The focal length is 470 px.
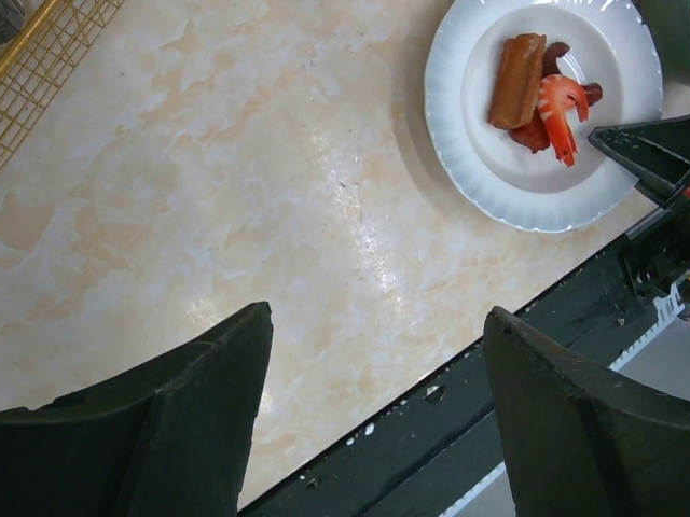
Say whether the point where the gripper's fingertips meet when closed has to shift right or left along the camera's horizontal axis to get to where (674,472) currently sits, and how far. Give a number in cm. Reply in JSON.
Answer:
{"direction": "right", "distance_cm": 2.9}

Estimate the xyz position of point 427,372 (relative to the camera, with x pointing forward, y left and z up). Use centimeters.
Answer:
(39.5, -7.1, -9.7)

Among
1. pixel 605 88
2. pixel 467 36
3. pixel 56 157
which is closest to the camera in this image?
pixel 56 157

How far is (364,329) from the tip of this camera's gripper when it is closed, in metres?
0.223

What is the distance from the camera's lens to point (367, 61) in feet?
1.145

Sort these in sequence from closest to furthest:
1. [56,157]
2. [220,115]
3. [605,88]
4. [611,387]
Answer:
[611,387]
[56,157]
[220,115]
[605,88]

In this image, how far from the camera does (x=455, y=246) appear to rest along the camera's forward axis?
1.293 feet

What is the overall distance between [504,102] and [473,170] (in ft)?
0.222

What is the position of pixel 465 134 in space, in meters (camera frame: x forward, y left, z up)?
(0.348, -0.092, 0.094)

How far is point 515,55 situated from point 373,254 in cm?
19.6

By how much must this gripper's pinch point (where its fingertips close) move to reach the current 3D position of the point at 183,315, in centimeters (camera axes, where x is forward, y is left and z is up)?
(16.8, 11.6, -1.8)

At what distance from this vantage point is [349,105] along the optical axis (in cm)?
34.7

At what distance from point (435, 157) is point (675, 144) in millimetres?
190

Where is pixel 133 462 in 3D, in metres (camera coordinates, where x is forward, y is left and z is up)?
(0.070, 0.031, -0.030)

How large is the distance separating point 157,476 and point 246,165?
0.881ft

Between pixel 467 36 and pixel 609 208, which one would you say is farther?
pixel 609 208

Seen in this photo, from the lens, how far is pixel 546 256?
433 millimetres

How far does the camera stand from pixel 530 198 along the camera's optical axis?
14.96 inches

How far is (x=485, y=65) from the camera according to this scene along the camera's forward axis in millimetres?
370

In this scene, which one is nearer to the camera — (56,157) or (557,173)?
(56,157)

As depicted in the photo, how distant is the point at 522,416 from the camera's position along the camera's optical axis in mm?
107

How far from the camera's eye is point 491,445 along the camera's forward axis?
1.382 ft

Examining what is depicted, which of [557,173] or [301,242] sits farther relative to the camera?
[557,173]

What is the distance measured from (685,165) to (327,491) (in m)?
0.378

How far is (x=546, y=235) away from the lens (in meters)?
0.431

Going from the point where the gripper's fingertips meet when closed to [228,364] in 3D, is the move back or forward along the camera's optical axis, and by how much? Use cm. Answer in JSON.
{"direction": "back", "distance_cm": 3.9}
